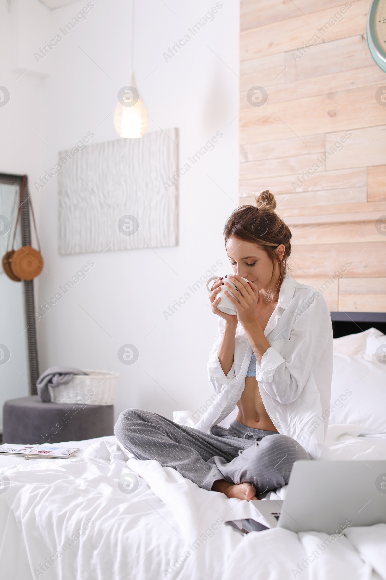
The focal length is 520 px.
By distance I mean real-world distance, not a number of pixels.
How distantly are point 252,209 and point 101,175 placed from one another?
6.79 feet

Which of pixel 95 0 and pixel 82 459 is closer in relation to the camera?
pixel 82 459

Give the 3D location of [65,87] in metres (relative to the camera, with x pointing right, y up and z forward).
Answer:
(-0.90, 1.43, 3.66)

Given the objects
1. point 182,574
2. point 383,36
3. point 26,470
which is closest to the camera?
point 182,574

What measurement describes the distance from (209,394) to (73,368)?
0.80m

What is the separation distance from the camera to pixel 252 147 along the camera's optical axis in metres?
2.70

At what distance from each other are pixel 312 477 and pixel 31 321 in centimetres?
306

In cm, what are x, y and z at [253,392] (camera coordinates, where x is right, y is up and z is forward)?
(19, -32, 161)

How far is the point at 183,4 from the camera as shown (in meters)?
3.06

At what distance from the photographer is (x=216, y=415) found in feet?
5.38

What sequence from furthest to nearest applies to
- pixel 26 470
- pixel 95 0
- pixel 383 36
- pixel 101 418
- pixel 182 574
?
pixel 95 0 > pixel 101 418 > pixel 383 36 > pixel 26 470 > pixel 182 574

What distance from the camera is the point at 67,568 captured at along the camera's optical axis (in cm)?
109

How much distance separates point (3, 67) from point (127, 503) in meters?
3.33

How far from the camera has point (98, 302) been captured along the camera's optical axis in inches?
137

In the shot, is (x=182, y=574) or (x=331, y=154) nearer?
(x=182, y=574)

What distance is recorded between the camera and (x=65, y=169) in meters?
3.66

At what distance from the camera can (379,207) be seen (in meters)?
2.31

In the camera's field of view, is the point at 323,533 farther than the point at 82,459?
No

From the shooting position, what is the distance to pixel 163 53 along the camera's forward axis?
3.15 meters

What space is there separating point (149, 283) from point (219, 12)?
1.60m

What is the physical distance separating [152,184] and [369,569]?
104 inches

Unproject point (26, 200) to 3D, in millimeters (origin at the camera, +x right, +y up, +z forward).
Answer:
(-1200, 644, 3744)

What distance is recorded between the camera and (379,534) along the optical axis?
99 cm
